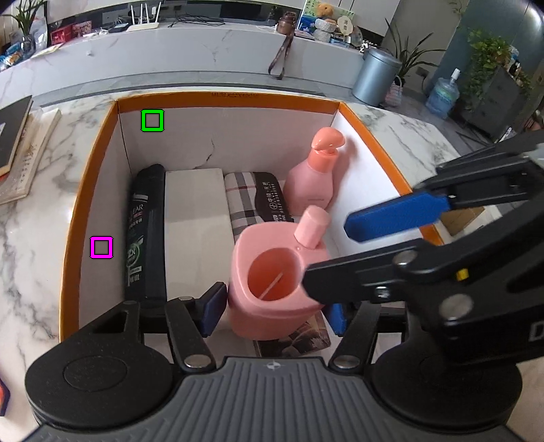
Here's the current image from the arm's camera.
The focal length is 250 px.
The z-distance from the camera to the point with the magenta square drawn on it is 13.0 cm.
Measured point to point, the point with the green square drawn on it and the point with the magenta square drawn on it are 11.7 cm apart.
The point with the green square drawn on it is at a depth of 18.5 cm.
